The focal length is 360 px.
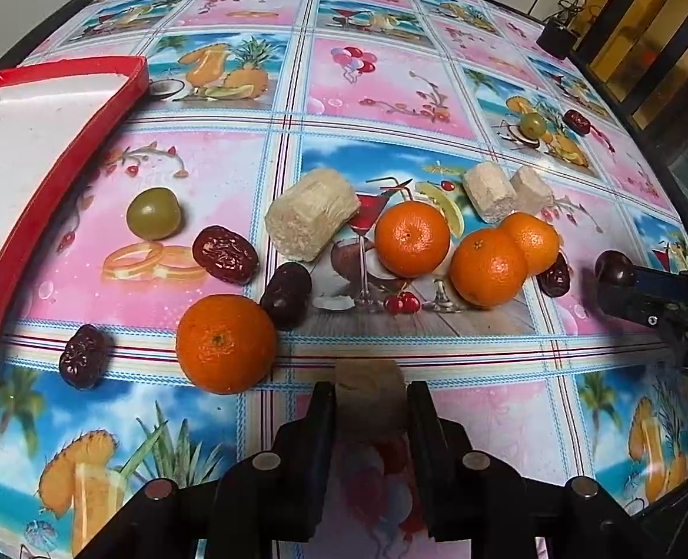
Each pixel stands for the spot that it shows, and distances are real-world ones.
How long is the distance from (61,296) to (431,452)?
0.551 ft

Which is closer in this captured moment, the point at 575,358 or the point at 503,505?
the point at 503,505

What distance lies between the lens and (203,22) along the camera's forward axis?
0.903ft

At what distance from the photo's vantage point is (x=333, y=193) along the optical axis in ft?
0.507

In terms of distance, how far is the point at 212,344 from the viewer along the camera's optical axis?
11.1 centimetres

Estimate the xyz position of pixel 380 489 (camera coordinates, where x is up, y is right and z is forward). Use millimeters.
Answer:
(-80, 13, 121)

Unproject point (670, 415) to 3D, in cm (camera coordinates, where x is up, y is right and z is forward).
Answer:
(-9.1, 22.3, 16.0)

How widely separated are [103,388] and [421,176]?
20.1 centimetres

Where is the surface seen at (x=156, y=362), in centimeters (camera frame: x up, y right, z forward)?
(-3.2, -7.7, 13.0)

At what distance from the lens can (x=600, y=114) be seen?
365 millimetres

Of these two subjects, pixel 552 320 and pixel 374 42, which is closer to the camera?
pixel 552 320

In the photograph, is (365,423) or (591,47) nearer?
(365,423)

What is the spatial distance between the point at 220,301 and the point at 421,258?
0.085 metres

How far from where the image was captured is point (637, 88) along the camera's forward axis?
952 millimetres

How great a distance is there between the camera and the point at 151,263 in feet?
0.494

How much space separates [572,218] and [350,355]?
0.202 m

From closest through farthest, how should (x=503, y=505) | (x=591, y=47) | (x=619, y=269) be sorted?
1. (x=503, y=505)
2. (x=619, y=269)
3. (x=591, y=47)

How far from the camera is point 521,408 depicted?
5.84 inches

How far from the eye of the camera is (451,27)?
375 millimetres

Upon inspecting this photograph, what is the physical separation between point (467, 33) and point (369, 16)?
14.0 centimetres

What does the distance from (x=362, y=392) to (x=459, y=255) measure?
0.081 metres

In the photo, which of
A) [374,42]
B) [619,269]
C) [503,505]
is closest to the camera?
[503,505]

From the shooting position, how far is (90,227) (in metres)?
0.153
